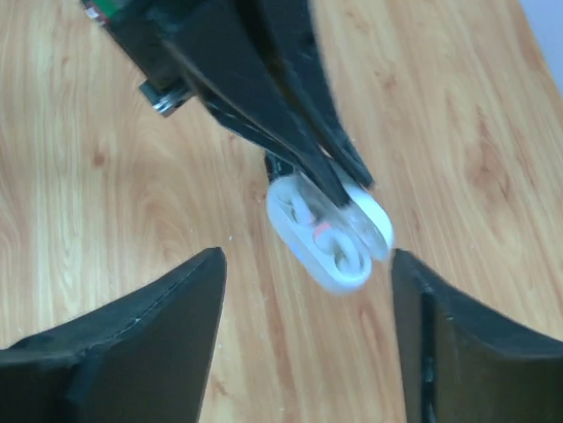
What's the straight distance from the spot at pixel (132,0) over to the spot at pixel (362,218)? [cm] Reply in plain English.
The 3D distance between the spot at pixel (132,0) and the spot at pixel (362,218) comes to 12.5cm.
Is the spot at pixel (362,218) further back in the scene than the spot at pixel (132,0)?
yep
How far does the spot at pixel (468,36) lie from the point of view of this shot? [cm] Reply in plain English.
Measured from the camera, the spot at pixel (468,36) is 58.4cm away.
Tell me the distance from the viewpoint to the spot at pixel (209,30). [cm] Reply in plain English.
The camera depth at the spot at pixel (209,30) is 12.8cm.
